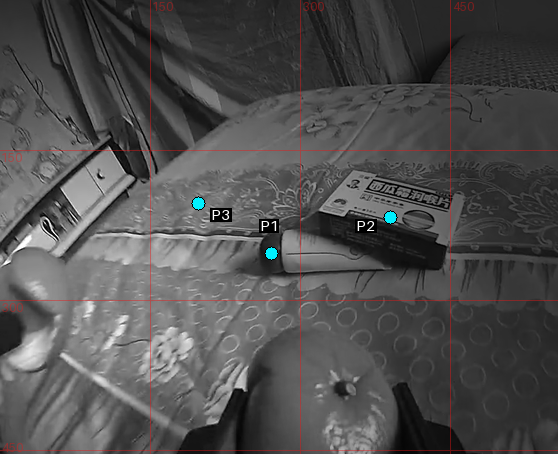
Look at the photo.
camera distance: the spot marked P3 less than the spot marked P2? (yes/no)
No.

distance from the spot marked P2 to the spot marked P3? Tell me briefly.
26.9cm

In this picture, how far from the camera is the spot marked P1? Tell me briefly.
Depth: 27.2cm.

